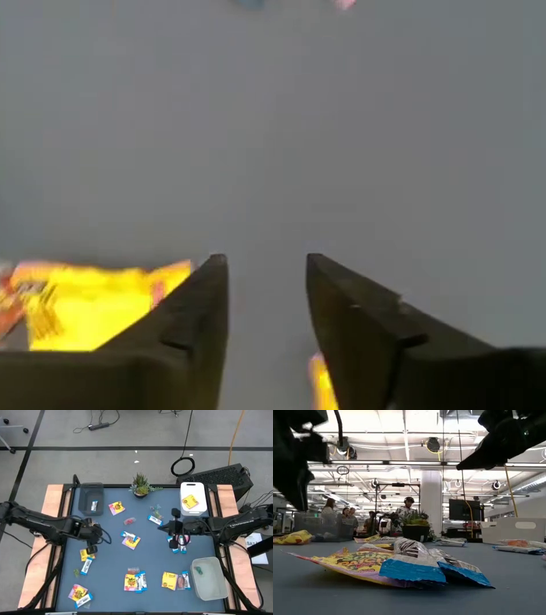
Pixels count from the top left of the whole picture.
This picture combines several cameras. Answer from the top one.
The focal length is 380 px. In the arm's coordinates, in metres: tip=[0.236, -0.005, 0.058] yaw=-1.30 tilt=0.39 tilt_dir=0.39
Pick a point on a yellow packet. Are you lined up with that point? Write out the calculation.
Yellow packet: pixel (82, 306)
Spot straight below the gripper: (260, 258)
Error right in the picture: about -0.079 m
Error up in the picture: about -0.021 m
Picture right, in the arm's axes = (cos(yaw), sin(yaw)) = (cos(-1.30), sin(-1.30)) = (0.267, -0.964)
Picture up, in the arm's axes = (-sin(yaw), cos(yaw)) = (0.964, 0.267)
Move = error right * picture right + error up * picture up = -0.079 * (0.267, -0.964) + (-0.021) * (0.964, 0.267) = (-0.041, 0.071) m
Target = tip + move = (0.236, -0.005) + (-0.041, 0.071) = (0.195, 0.066) m
Distance to move = sqrt((-0.041)^2 + 0.071^2) = 0.082 m
Lined up (within 0.02 m)? 0.082 >= 0.02, so no
